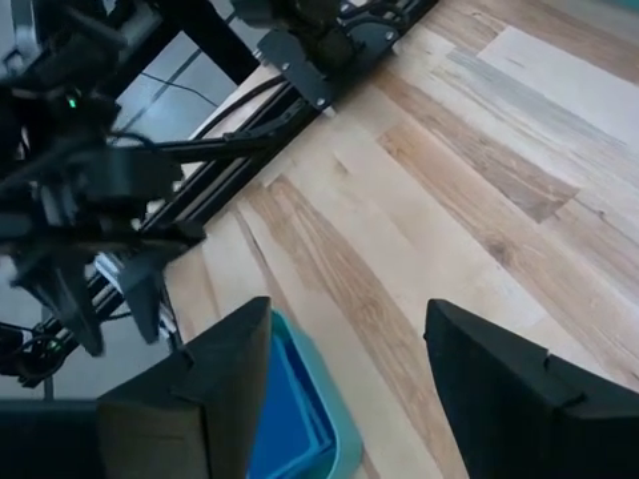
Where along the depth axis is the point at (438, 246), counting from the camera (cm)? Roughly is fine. 39
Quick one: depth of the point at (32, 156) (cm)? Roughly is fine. 31
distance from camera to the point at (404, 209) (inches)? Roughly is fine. 17
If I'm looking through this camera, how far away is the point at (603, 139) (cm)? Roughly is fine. 35
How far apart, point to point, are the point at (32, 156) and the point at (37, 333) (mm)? 426
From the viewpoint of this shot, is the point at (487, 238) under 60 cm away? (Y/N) Y
